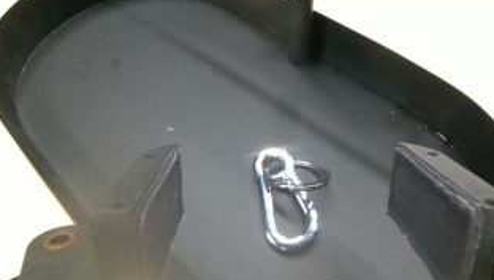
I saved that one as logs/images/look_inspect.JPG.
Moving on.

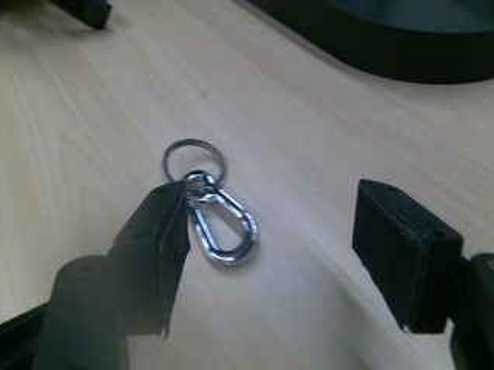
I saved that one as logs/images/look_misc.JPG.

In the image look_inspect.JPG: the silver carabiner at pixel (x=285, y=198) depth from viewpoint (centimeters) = 15.8
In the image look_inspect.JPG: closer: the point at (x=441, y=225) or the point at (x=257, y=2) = point at (x=441, y=225)
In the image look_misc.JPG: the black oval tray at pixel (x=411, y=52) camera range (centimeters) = 16.7
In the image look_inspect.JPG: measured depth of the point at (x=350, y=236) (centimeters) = 14.6
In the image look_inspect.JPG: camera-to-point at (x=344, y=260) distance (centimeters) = 14.1
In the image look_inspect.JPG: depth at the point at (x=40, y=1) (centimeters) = 22.6
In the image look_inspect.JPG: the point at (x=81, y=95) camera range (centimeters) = 20.5
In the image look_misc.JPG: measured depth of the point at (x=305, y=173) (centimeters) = 15.6
